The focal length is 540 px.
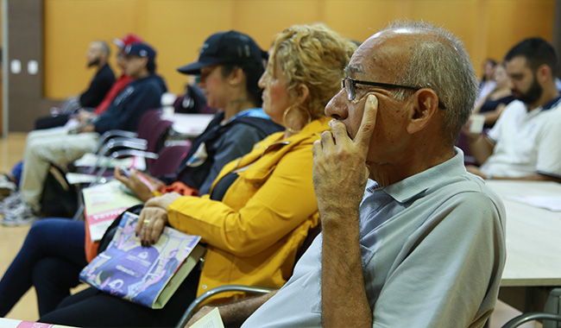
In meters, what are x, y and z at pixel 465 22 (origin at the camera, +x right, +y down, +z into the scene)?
(3.41, -2.61, 9.85)

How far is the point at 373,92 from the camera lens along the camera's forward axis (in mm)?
1016

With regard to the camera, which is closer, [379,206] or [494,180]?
[379,206]

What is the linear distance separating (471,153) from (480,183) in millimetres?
3076

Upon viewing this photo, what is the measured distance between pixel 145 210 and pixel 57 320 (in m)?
0.42

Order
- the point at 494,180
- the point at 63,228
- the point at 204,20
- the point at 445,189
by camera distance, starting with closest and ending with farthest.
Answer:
1. the point at 445,189
2. the point at 63,228
3. the point at 494,180
4. the point at 204,20

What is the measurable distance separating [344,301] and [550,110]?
8.65ft

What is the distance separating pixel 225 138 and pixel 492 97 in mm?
5668

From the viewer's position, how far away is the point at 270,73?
182 centimetres

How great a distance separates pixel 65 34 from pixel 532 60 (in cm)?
800

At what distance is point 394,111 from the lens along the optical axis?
3.28 feet

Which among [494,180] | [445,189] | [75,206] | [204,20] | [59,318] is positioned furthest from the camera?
[204,20]

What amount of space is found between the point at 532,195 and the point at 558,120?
75 cm

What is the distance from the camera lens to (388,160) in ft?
3.44

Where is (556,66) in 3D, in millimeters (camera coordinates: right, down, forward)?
(1632, -580, 3166)

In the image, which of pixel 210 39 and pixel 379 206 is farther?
pixel 210 39

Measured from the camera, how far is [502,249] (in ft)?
2.97

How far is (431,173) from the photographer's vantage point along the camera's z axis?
3.29 ft

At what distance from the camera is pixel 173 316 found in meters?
1.63

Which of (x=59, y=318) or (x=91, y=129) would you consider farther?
(x=91, y=129)

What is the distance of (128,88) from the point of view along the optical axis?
16.5 feet

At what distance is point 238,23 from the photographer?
9.41 meters

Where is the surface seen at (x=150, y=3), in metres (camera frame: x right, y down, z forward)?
(-2.23, -2.77, 9.20)
